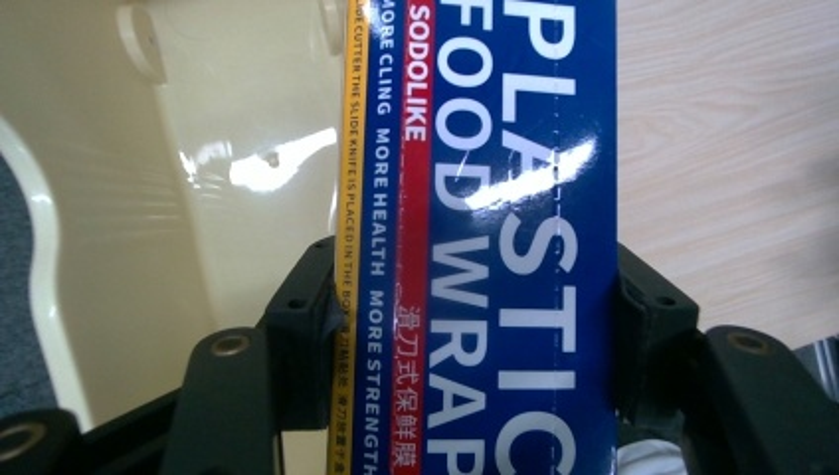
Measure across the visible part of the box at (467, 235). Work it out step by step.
True span ≈ 5.5 cm
Opposite edges: (339, 235), (614, 237)
Span in pixels = √((614 − 339)² + (237 − 235)²) = 275 px
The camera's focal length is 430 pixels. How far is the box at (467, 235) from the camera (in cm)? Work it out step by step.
Distance = focal length × true span / span in pixels = 430 × 5.5 / 275 = 8.6 cm
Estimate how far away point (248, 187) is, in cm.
32.1
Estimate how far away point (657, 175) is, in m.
0.38
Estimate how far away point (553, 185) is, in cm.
8.5
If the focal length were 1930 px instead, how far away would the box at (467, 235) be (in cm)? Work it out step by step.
Distance = focal length × true span / span in pixels = 1930 × 5.5 / 275 = 38.6 cm
